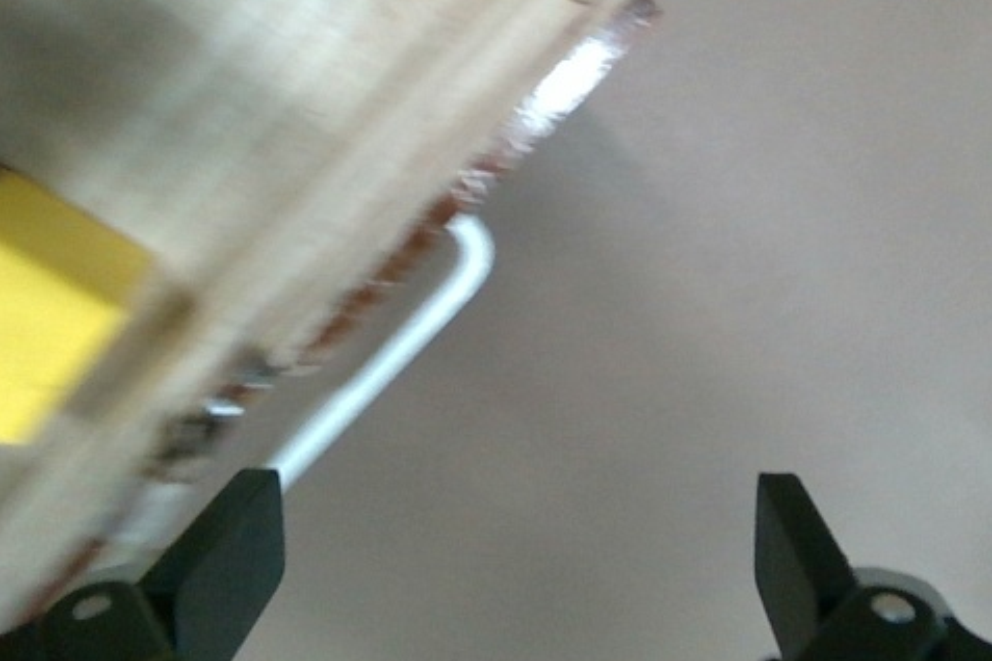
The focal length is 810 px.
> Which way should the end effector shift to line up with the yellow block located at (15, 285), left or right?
left
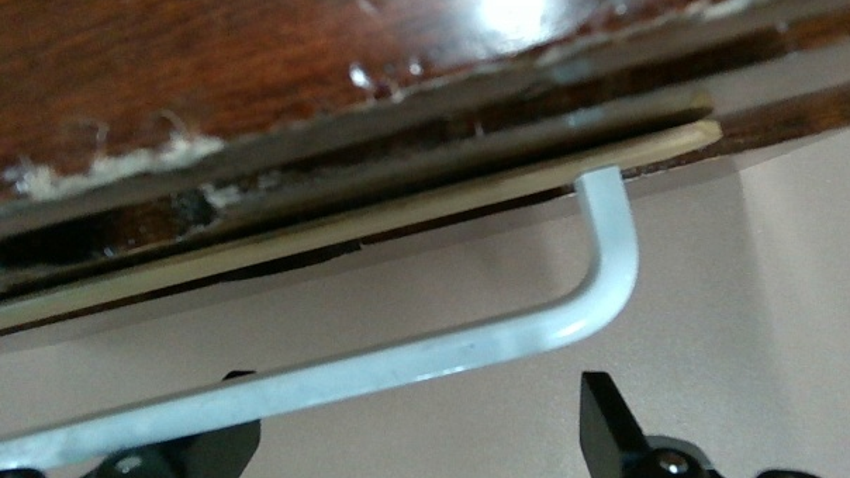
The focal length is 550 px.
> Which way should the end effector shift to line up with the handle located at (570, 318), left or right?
right
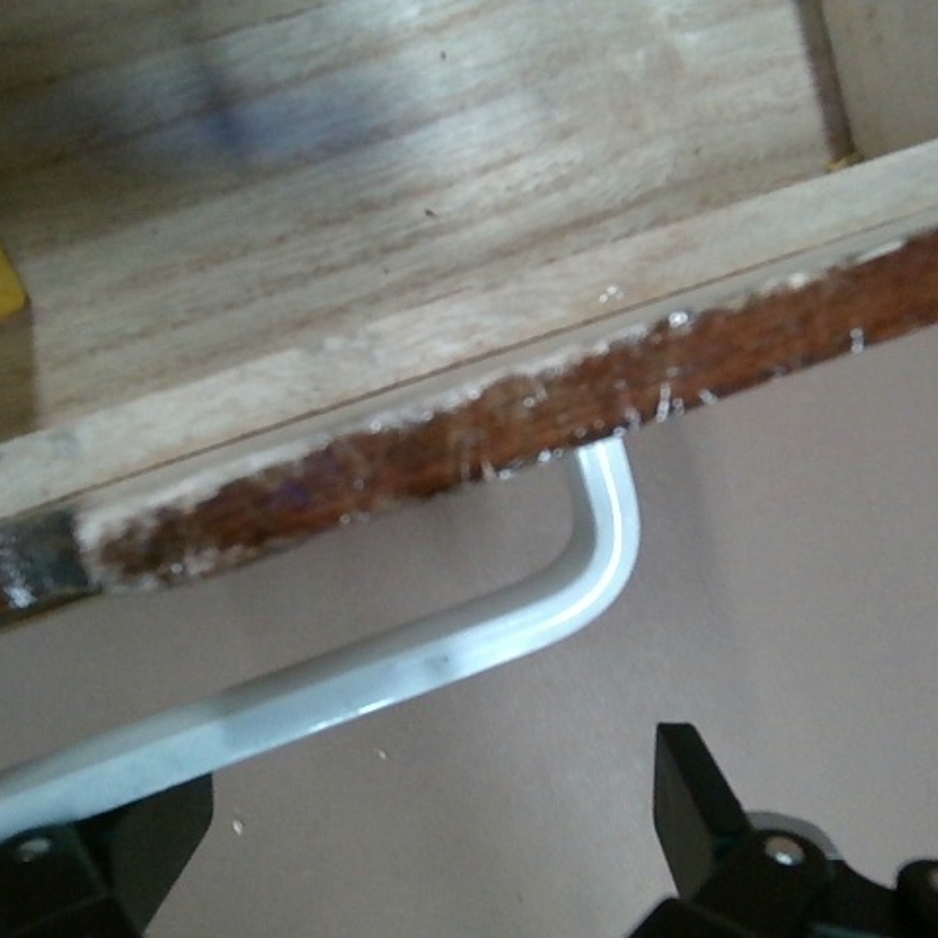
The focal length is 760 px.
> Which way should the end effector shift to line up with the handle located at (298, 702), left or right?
left
